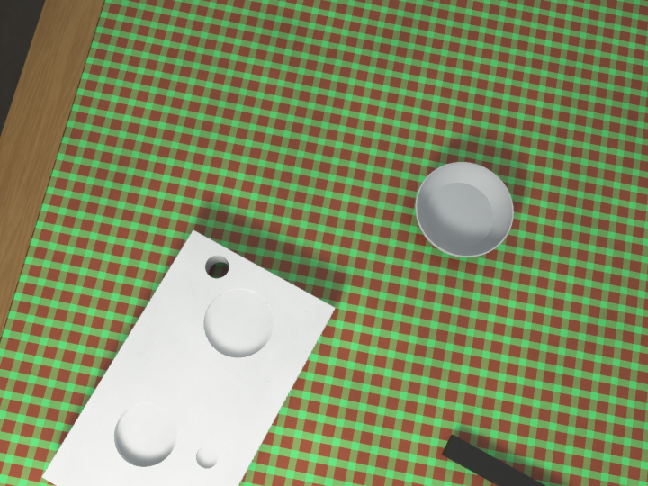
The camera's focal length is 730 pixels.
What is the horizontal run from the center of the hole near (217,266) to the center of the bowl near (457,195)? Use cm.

20.8 centimetres

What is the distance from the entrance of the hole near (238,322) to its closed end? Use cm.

0.5 centimetres

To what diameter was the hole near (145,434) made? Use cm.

4.7 centimetres

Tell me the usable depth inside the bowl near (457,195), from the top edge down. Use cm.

1.9 centimetres

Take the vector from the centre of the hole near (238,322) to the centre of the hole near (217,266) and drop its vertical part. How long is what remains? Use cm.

4.8 centimetres

